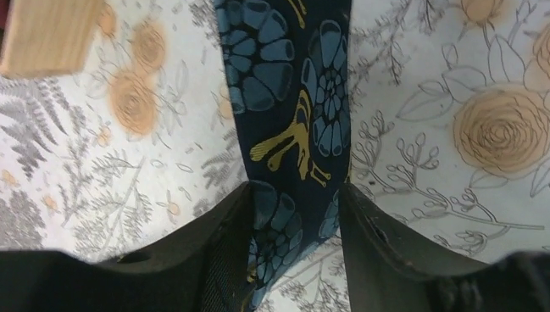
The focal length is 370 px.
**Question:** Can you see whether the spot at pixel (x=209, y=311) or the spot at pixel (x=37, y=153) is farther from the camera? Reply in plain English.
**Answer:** In terms of distance to the camera, between the spot at pixel (x=209, y=311) and the spot at pixel (x=37, y=153) the larger belongs to the spot at pixel (x=37, y=153).

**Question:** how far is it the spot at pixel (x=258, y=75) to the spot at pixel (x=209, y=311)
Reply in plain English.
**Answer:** A straight line from the spot at pixel (x=258, y=75) to the spot at pixel (x=209, y=311) would be 77 millimeters long.

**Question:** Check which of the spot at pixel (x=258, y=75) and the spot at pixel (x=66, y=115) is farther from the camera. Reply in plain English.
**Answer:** In this photo, of the spot at pixel (x=258, y=75) and the spot at pixel (x=66, y=115), the more distant one is the spot at pixel (x=66, y=115).

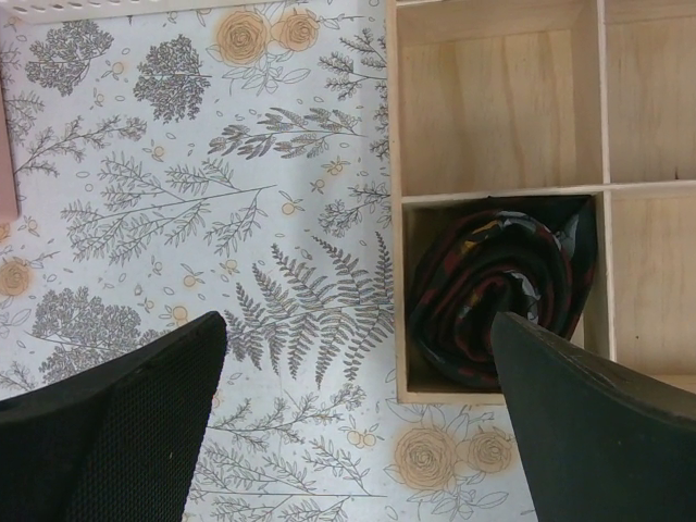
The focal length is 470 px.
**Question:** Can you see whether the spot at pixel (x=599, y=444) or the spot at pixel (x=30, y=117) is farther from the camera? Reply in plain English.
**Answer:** In terms of distance to the camera, between the spot at pixel (x=599, y=444) and the spot at pixel (x=30, y=117) the larger belongs to the spot at pixel (x=30, y=117).

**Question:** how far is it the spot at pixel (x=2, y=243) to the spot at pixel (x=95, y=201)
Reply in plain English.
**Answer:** A straight line from the spot at pixel (x=2, y=243) to the spot at pixel (x=95, y=201) would be 86 millimeters long.

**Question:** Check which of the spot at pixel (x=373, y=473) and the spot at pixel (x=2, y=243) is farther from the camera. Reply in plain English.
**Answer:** In this photo, of the spot at pixel (x=373, y=473) and the spot at pixel (x=2, y=243), the more distant one is the spot at pixel (x=2, y=243).

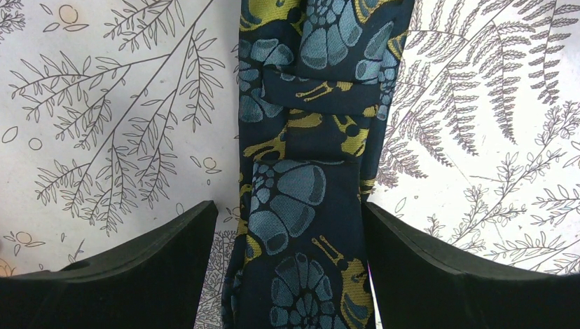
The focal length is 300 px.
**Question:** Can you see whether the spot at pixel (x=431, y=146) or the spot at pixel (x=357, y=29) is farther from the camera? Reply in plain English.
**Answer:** In terms of distance to the camera, between the spot at pixel (x=431, y=146) and the spot at pixel (x=357, y=29) the larger belongs to the spot at pixel (x=431, y=146).

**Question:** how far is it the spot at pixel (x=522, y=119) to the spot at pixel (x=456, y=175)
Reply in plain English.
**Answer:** A straight line from the spot at pixel (x=522, y=119) to the spot at pixel (x=456, y=175) would be 38 millimeters long.

